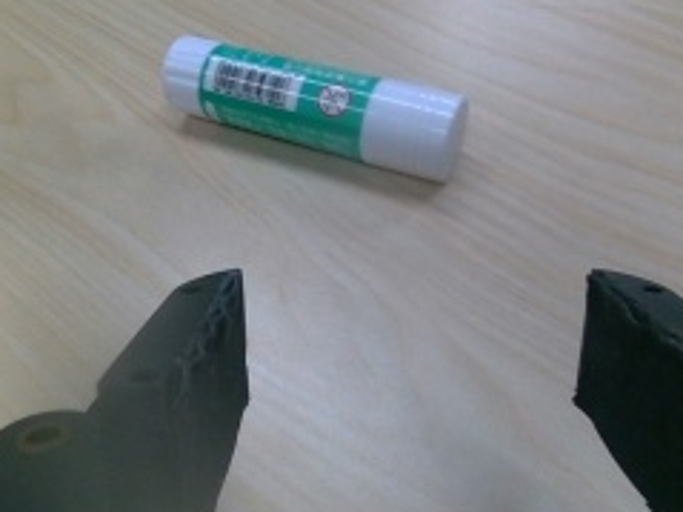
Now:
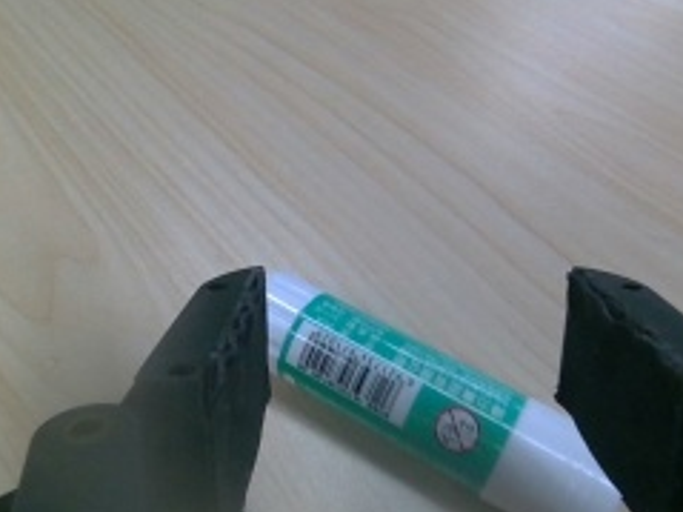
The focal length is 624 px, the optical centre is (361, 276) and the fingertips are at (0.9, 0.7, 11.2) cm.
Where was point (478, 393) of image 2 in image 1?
[347, 80]
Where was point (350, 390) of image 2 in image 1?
[253, 94]
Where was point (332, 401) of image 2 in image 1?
[246, 116]
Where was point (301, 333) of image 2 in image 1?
[210, 69]
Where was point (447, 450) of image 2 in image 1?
[326, 115]
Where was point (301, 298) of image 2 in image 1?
[207, 45]
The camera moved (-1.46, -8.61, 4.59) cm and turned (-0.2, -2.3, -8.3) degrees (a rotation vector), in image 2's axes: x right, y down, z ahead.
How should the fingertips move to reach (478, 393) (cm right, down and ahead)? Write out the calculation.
Match in image 1: (347, 80)
Lens distortion: small
Without the rotation = (347, 80) rotated by (0.2, 2.3, 8.3) degrees = (401, 79)
Shift in y = 79 − 393 = -314 px
Pixels from centre = 79 − 276 = -197 px
Depth = (focal length × move down − pixels from centre × move ahead) / shift = (624 × (-8.61) − (-197) × 4.59) / (-314) = (-5372.64 − (-904.23)) / (-314) = -4468.41 / (-314) = 14.2 cm
Right of the camera = (x − centre x) × depth / focal length = (478 − 361) × 14.2 / 624 = 2.7 cm
Down from the camera = (y − centre y) × depth / focal length = (393 − 276) × 14.2 / 624 = 2.7 cm
Offset = (right, down, depth) − fingertips = (2.7, 2.7, 14.2) − (0.9, 0.7, 11.2) = (1.8, 2.0, 3.0) cm
Between the fingers? no
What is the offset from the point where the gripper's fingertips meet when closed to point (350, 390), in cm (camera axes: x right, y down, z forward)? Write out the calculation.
Match in image 1: (253, 94)
Lens distortion: small
Without the rotation = (253, 94) rotated by (0.2, 2.3, 8.3) degrees = (306, 81)
Shift in y = 81 − 390 = -309 px
Pixels from centre = 81 − 276 = -195 px
Depth = (focal length × move down − pixels from centre × move ahead) / shift = (624 × (-8.61) − (-195) × 4.59) / (-309) = (-5372.64 − (-895.05)) / (-309) = -4477.59 / (-309) = 14.5 cm
Right of the camera = (x − centre x) × depth / focal length = (350 − 361) × 14.5 / 624 = -0.3 cm
Down from the camera = (y − centre y) × depth / focal length = (390 − 276) × 14.5 / 624 = 2.6 cm
Offset = (right, down, depth) − fingertips = (-0.3, 2.6, 14.5) − (0.9, 0.7, 11.2) = (-1.2, 1.9, 3.3) cm
Between the fingers? no
